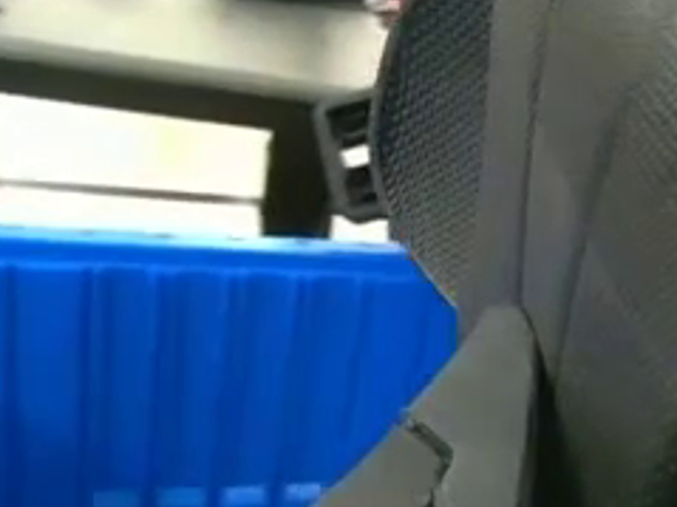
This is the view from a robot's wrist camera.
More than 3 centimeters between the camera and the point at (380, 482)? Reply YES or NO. YES.
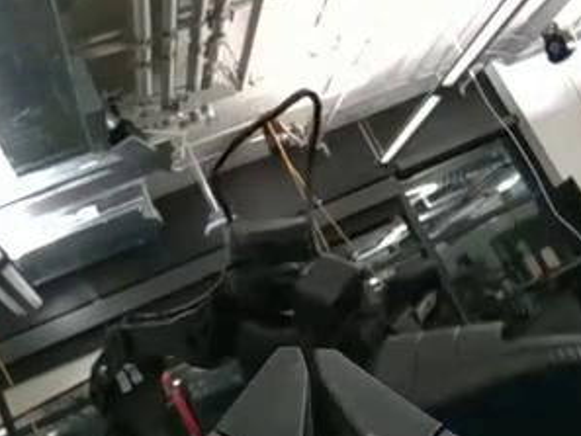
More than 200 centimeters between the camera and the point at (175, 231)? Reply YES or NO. YES.
